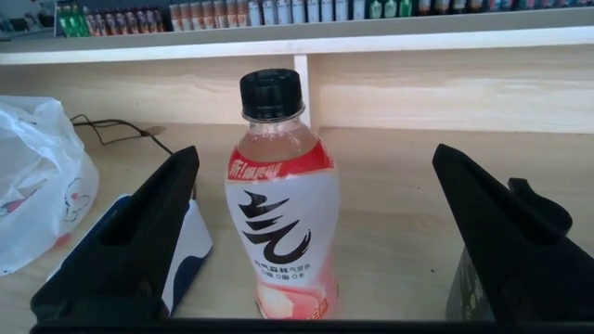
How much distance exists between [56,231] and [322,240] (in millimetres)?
330

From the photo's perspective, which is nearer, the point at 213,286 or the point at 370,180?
the point at 213,286

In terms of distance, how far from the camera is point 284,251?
166 mm

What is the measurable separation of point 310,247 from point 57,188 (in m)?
0.347

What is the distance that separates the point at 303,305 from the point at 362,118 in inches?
13.17

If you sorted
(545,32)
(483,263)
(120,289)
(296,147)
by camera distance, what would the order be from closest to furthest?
1. (120,289)
2. (483,263)
3. (296,147)
4. (545,32)

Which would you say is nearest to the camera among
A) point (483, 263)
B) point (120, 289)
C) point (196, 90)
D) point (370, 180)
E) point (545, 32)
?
point (120, 289)

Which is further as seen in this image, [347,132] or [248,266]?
[347,132]

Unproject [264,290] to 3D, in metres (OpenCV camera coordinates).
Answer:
(-0.020, 0.082, 0.201)

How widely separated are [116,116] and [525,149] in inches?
26.23

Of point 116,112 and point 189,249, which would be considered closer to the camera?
point 189,249

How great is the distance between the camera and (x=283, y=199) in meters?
0.149

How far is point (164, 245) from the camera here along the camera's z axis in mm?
90

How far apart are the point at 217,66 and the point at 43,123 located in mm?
249

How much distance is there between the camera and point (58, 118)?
1.429 ft

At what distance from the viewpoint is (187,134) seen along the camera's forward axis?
513mm

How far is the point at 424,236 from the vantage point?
0.287 m

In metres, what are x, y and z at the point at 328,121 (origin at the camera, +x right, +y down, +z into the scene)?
(0.052, -0.074, 0.489)

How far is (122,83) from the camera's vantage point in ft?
1.672

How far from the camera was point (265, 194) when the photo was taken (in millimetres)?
147

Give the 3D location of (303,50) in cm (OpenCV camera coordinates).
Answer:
(0.8, -12.7, 33.0)

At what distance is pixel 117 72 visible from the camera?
0.501 m
